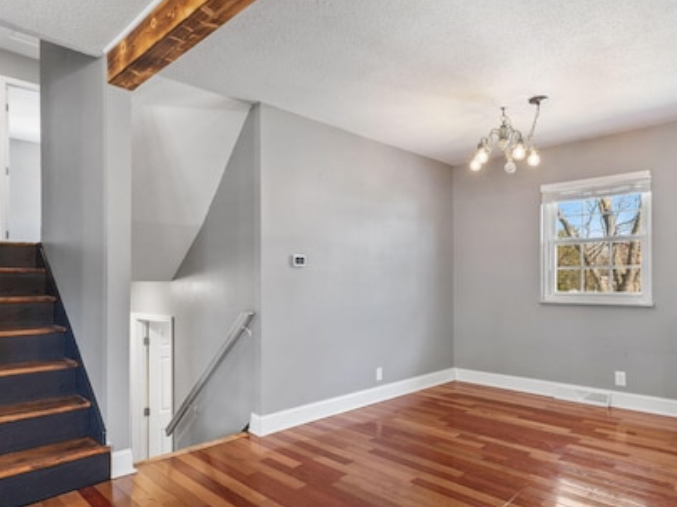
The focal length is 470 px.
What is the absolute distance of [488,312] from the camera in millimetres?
5152

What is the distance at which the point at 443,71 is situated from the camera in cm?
311

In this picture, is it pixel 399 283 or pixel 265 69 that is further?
pixel 399 283

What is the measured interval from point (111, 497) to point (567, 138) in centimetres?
469

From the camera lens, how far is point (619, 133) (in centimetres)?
435

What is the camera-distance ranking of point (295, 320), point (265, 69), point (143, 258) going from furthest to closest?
point (143, 258) > point (295, 320) > point (265, 69)

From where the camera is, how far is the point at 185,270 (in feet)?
15.8

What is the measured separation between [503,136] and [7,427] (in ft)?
12.0

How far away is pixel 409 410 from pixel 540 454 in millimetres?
1299

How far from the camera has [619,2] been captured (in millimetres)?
2336

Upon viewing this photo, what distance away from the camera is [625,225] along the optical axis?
14.2ft

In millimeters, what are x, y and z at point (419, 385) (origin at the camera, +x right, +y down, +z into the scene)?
(884, 1442, 4944)

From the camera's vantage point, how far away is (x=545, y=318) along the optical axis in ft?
15.4

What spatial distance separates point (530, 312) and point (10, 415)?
4.46 metres

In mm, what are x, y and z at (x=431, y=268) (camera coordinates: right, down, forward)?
(1054, 182, 5237)

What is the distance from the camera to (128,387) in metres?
2.96

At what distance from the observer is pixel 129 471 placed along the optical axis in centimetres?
282

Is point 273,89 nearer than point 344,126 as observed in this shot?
Yes

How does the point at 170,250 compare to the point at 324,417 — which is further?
the point at 170,250

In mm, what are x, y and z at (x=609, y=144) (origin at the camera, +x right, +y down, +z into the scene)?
(2543, -1011, 4407)

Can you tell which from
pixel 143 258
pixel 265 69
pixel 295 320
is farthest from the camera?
pixel 143 258

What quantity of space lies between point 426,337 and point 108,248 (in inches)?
133

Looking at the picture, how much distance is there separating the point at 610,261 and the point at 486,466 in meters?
2.54
